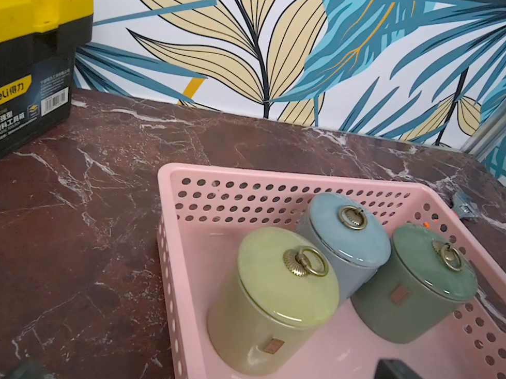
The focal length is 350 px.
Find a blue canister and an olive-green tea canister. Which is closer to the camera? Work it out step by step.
Blue canister: pixel (338, 225), depth: about 30.3 cm
Olive-green tea canister: pixel (276, 301), depth: about 23.4 cm
Depths: 23.4 < 30.3
Closer to the camera: olive-green tea canister
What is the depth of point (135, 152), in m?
0.437
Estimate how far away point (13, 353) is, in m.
0.248
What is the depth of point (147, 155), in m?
0.439
